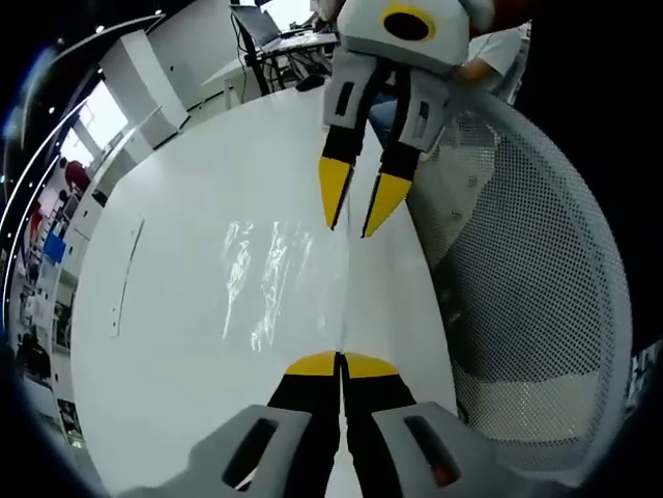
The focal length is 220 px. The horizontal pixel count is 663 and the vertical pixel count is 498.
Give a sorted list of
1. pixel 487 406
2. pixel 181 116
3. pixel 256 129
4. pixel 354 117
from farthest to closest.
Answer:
pixel 181 116, pixel 256 129, pixel 487 406, pixel 354 117

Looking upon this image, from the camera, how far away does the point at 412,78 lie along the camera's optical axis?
0.336 feet

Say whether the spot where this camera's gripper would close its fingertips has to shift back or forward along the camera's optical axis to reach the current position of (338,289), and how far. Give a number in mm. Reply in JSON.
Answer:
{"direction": "forward", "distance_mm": 115}

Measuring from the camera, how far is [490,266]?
0.613 ft

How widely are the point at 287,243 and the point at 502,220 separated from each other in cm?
25.3

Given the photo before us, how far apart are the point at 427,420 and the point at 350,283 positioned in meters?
0.195

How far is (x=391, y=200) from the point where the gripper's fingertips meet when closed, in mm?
91

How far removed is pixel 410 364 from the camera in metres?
0.189

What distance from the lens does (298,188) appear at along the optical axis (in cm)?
32.3

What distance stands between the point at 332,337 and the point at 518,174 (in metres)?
0.250

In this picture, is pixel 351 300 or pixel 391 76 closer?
pixel 391 76

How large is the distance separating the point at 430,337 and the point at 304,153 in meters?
0.348

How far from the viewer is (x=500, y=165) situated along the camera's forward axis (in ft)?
0.541

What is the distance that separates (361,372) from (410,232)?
205mm

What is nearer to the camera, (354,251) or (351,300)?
(351,300)

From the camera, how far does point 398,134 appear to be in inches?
4.87

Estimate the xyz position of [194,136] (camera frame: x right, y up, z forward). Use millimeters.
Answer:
(-478, 376, 549)

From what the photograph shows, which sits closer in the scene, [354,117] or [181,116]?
[354,117]

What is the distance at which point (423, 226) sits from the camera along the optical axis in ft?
0.911

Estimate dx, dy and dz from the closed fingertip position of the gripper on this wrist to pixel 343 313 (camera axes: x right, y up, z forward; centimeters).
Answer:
(0.9, -1.8, 10.2)

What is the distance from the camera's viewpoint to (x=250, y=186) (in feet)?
1.143

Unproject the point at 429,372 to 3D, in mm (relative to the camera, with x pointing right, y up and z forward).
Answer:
(93, -124, 181)

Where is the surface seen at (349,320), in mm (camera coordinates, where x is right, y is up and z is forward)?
(13, -75, 222)

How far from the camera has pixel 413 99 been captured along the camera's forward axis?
0.360 feet

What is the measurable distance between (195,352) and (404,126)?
336mm

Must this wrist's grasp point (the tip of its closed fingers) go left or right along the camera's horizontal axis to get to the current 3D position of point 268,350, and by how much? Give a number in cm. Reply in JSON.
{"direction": "left", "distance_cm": 7.3}

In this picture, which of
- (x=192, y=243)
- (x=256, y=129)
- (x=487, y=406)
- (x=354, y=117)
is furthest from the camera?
(x=256, y=129)
